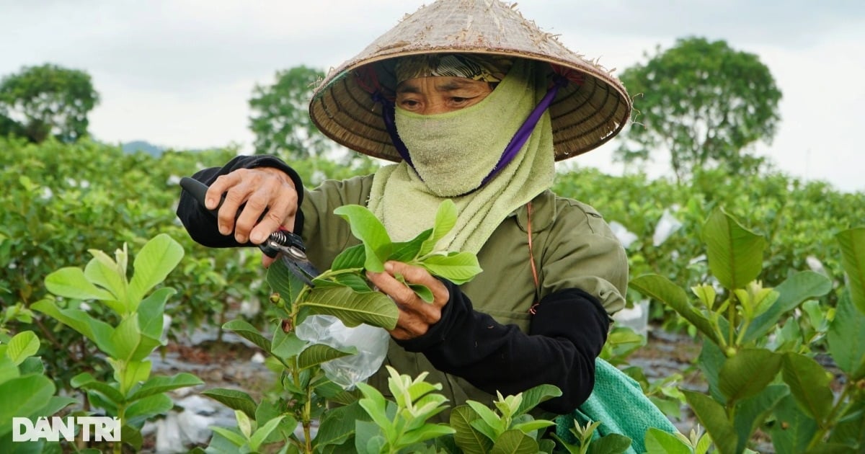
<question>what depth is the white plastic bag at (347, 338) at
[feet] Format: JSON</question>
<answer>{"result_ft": 5.3}</answer>
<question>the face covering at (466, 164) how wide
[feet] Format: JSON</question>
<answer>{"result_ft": 1.0}</answer>
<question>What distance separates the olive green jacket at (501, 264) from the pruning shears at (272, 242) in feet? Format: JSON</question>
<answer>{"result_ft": 1.3}</answer>
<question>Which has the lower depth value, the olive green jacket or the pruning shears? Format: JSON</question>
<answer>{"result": "pruning shears"}</answer>
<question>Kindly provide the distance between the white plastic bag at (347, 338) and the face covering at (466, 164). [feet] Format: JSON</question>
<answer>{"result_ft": 1.2}</answer>
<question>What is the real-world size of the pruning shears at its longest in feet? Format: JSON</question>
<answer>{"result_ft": 0.6}</answer>
